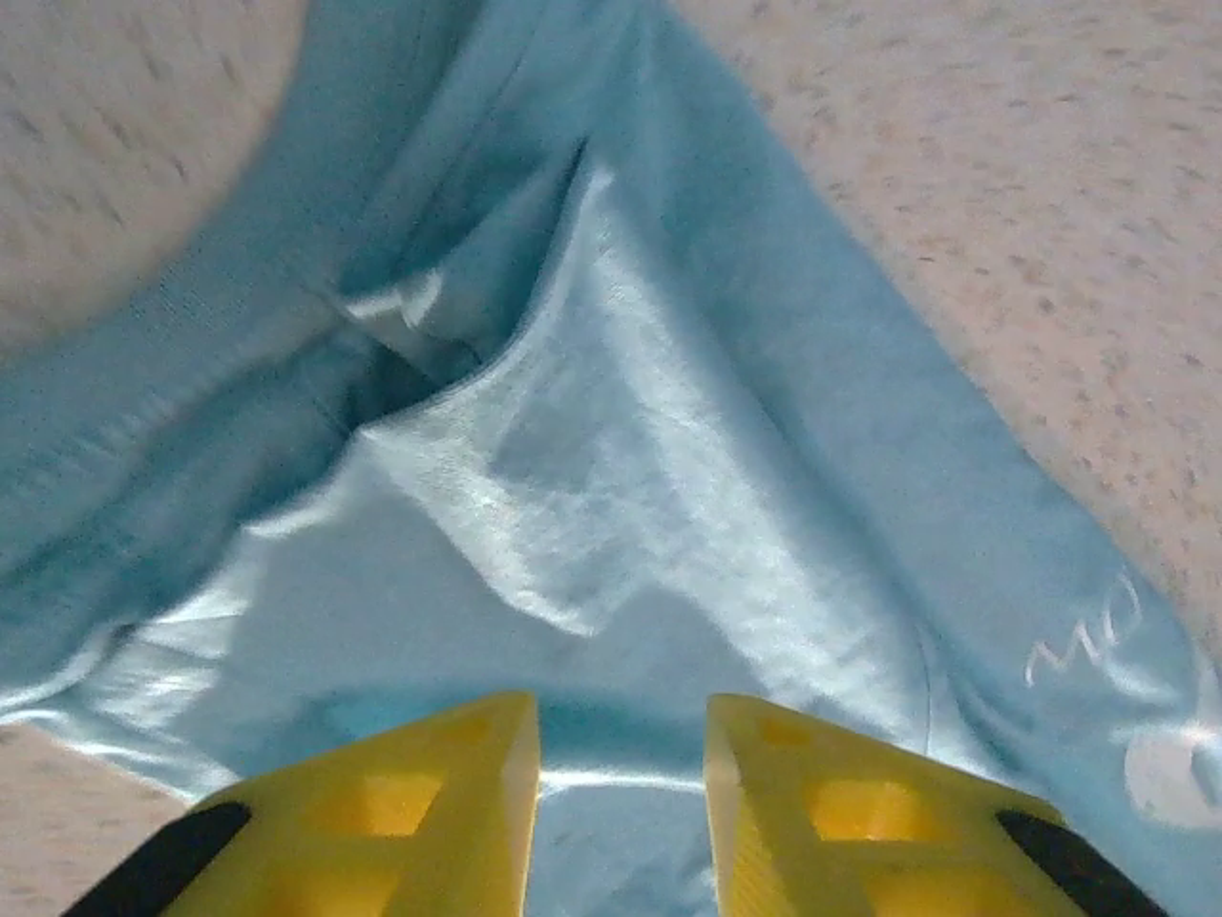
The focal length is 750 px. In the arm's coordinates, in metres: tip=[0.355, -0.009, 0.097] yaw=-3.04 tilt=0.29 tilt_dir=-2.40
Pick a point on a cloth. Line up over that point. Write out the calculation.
Cloth: at (524, 386)
Where the gripper would land: (544, 516)
Gap right in the picture ≈ -0.003 m
Gap up in the picture ≈ 0.029 m
Picture right, in the arm's axes = (cos(yaw), sin(yaw)) = (cos(-3.04), sin(-3.04)) = (-0.995, -0.101)
Picture up, in the arm's axes = (-sin(yaw), cos(yaw)) = (0.101, -0.995)
Move = gap right × picture right + gap up × picture up = -0.003 × (-0.995, -0.101) + 0.029 × (0.101, -0.995) = (0.006, -0.029) m
Target = tip + move = (0.355, -0.009) + (0.006, -0.029) = (0.361, -0.038) m
Distance to move = √(0.006² + (-0.029)²) = 0.030 m
Lined up before moving (within 0.02 m)? 0.030 ≥ 0.02, so no
